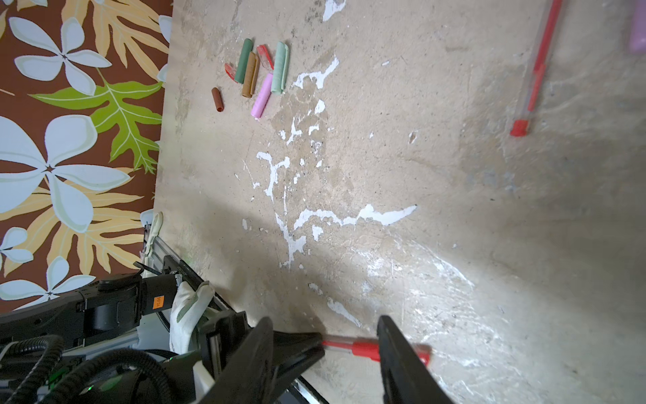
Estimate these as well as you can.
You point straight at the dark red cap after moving 181mm to the left and 60mm up.
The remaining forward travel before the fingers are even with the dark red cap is 353mm.
